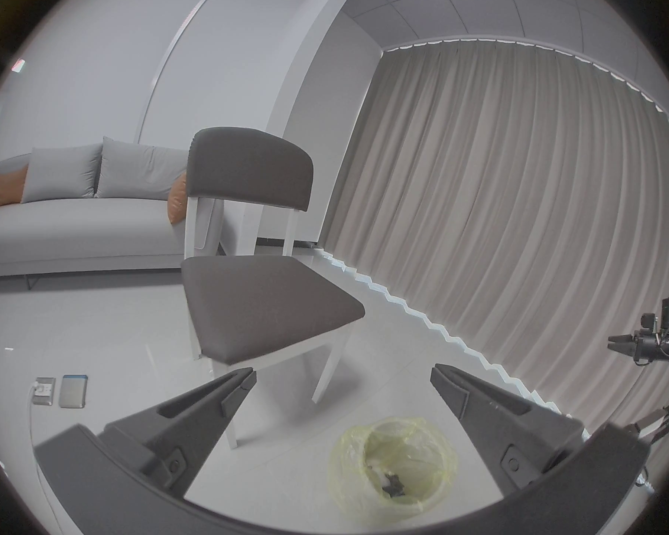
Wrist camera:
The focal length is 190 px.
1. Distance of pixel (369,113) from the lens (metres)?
About 1.889 m.
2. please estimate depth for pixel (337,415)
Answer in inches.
About 22.9 in.
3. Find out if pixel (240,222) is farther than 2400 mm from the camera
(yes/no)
No.
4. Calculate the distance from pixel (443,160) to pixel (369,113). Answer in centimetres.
About 117.4 cm.
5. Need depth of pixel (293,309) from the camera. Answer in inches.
About 14.8 in.
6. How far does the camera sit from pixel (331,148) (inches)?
About 78.4 in.
